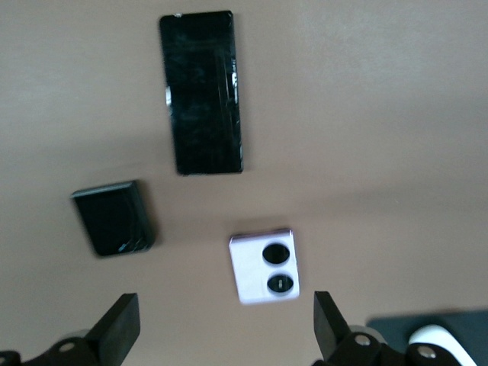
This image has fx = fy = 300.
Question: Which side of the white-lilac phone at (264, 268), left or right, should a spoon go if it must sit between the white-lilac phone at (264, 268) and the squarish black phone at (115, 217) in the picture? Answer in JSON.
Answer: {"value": "left"}

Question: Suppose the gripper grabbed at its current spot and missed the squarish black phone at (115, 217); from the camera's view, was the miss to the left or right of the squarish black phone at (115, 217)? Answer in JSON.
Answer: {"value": "right"}

